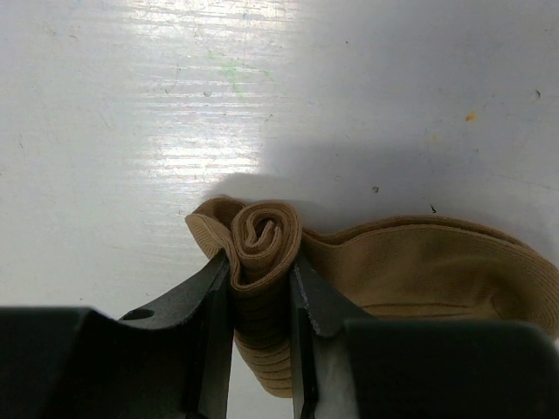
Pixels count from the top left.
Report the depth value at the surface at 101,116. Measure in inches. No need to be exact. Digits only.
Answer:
6
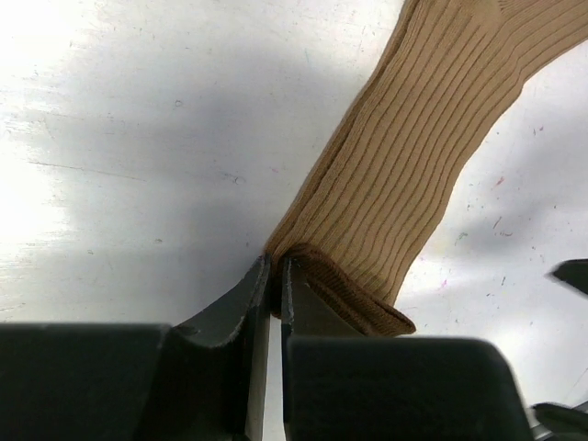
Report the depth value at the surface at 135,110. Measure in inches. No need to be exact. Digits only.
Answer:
5
